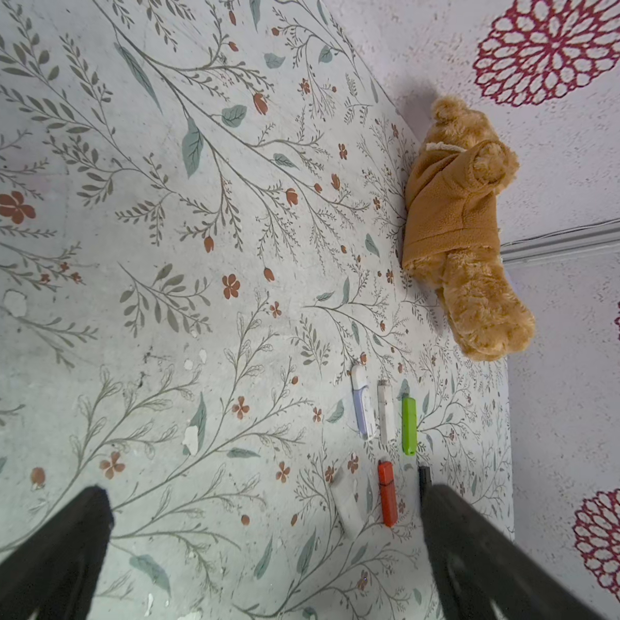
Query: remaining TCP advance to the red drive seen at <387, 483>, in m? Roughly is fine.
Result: Around 0.18 m to go.
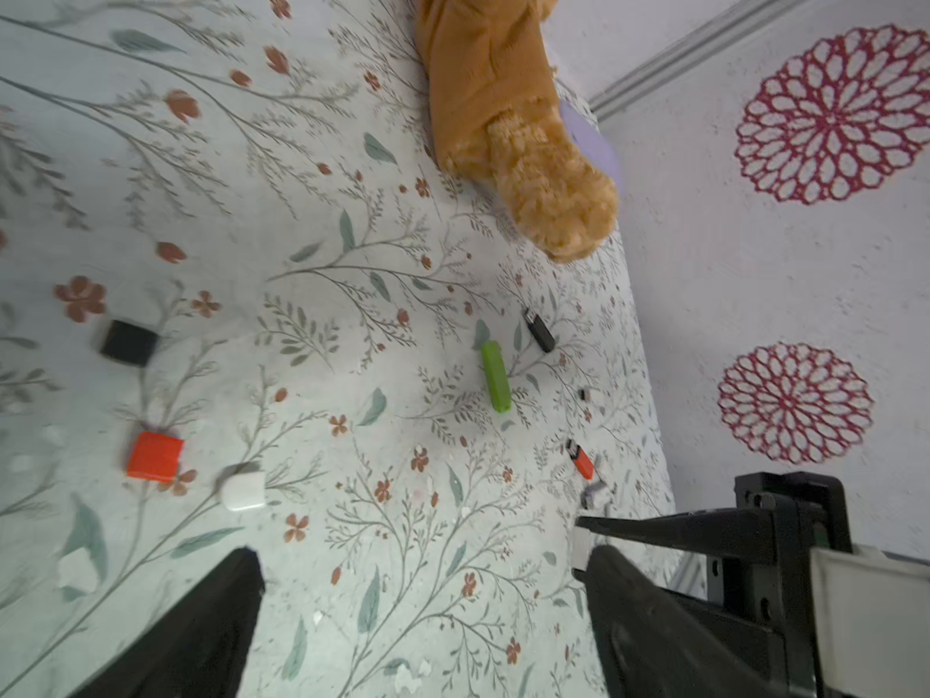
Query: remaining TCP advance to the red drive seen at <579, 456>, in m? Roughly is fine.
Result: Around 0.27 m to go.
